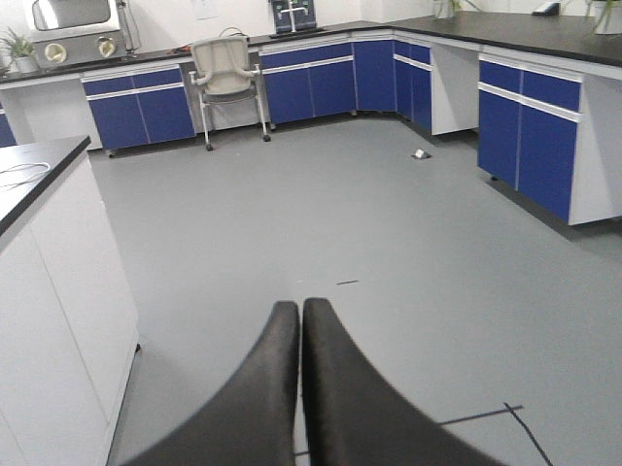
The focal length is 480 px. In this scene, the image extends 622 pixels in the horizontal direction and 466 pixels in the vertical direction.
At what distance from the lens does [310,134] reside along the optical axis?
4.05 m

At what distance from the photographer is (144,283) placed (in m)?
2.16

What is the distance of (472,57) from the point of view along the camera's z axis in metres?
3.12

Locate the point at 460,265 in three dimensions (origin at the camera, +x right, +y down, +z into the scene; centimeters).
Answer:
(65.8, 22.3, 196.7)

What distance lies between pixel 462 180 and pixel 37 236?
7.428ft

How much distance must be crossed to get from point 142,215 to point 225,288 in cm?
113.3

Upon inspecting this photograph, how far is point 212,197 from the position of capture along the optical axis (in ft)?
9.89

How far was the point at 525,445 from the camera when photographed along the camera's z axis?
1.21m

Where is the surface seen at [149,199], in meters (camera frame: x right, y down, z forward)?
(-0.985, -0.076, 3.150)

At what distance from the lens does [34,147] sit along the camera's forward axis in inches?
57.18

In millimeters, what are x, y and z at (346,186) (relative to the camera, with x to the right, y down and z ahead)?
(285, -147, 2889)

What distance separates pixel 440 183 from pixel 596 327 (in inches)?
51.55

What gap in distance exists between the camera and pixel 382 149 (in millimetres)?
3437

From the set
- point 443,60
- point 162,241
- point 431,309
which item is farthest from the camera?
point 443,60

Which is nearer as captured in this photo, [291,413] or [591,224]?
[291,413]

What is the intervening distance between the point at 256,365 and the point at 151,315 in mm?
1967

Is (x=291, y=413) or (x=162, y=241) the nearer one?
(x=291, y=413)

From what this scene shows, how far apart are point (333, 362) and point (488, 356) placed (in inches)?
62.14

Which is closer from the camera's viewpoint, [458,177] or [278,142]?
[458,177]

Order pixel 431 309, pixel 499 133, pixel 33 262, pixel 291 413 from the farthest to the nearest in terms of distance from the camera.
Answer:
1. pixel 499 133
2. pixel 431 309
3. pixel 33 262
4. pixel 291 413

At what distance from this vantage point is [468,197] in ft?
8.29

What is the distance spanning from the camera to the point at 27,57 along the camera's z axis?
399.1cm

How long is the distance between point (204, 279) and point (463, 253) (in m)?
1.13
